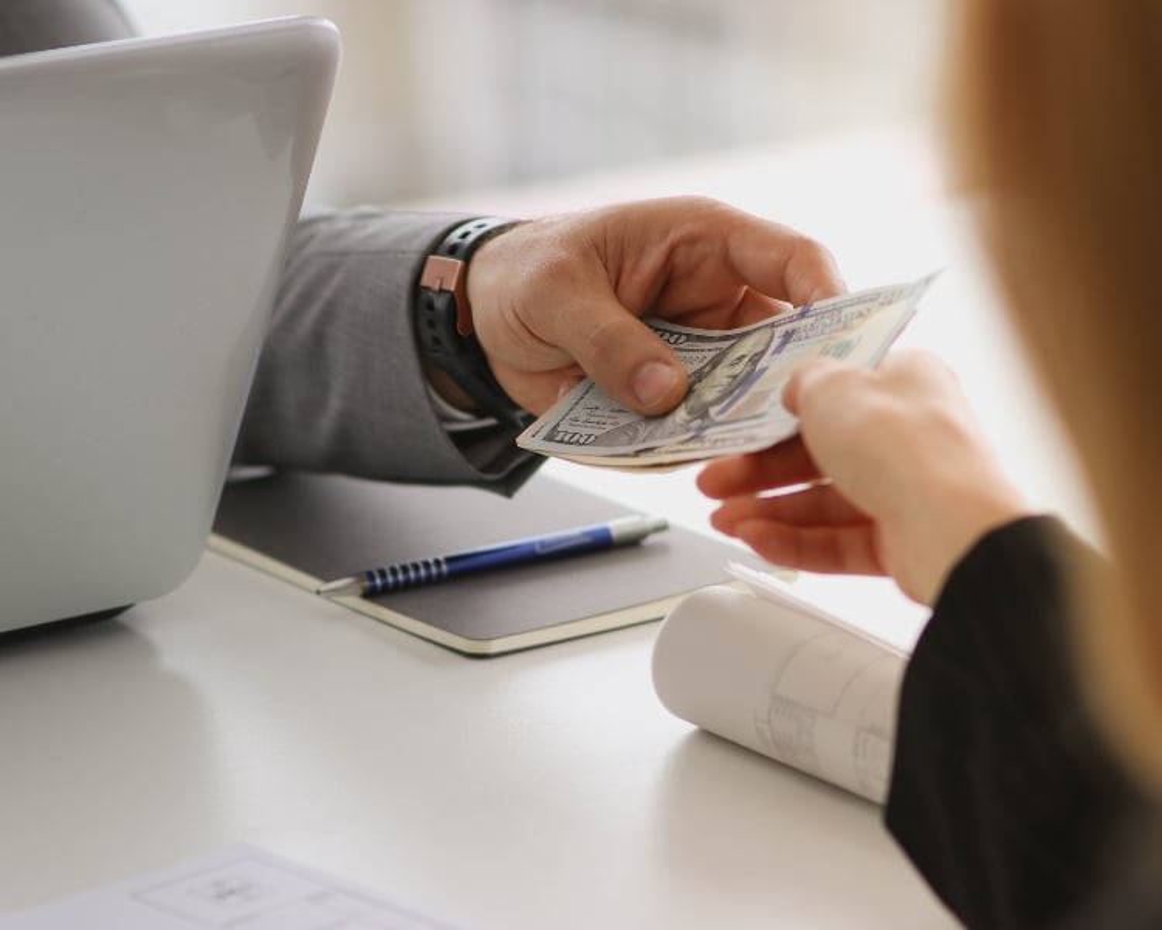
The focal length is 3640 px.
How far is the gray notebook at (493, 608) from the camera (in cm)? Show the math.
Edge pixels: (215, 548), (744, 555)
True size across the view ≈ 18.4 cm
Apparent size = sqrt((744 - 215)^2 + (555 - 548)^2) = 529 px
Distance = focal length * true size / apparent size = 3640 * 18.4 / 529 = 126.6 cm
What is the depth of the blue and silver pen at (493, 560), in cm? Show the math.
Edge pixels: (317, 594), (668, 523)
True size across the view ≈ 12.2 cm
Apparent size = sqrt((668 - 317)^2 + (594 - 523)^2) = 358 px
Distance = focal length * true size / apparent size = 3640 * 12.2 / 358 = 124.0 cm
